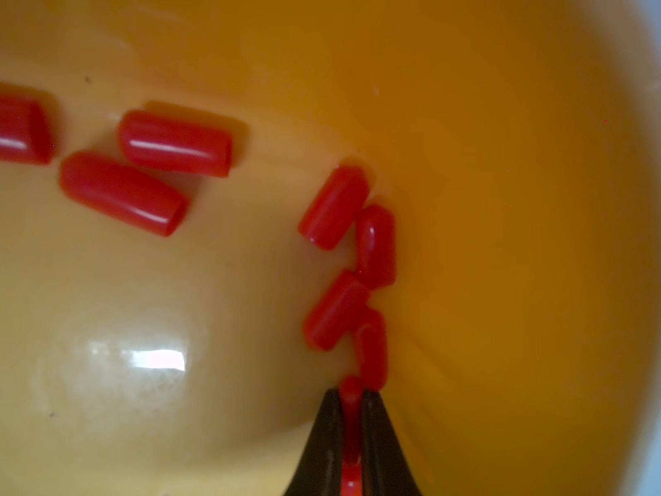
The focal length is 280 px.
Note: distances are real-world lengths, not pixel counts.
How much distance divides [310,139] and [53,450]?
0.107m

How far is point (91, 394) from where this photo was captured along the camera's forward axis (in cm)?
8.0

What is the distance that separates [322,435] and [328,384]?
0.83 inches

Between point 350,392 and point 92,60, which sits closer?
point 92,60

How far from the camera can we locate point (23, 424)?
0.256ft

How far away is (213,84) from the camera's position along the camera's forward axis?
73mm

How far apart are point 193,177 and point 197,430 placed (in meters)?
0.071

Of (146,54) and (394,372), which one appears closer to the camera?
(146,54)

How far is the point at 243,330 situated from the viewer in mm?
86

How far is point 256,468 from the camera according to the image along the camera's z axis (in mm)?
94

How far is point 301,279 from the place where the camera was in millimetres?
87

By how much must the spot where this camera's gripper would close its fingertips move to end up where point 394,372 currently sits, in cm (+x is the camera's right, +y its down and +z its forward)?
(1.7, -0.9, 0.4)

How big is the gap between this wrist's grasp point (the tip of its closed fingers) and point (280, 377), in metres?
0.025

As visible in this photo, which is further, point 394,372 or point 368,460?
point 394,372

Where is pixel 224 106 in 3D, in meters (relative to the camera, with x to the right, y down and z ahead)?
(-0.027, -0.034, 0.074)

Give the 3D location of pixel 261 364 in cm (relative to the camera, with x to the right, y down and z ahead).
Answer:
(-2.1, 3.4, 8.9)

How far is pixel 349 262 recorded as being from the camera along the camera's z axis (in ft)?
0.289

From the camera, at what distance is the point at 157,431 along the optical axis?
8.5 centimetres

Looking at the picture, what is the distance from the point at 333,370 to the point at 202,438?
44mm

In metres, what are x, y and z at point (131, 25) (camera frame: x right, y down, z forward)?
(-0.045, -0.047, 0.065)

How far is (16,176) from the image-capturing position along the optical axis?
66 mm

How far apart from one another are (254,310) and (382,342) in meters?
0.043
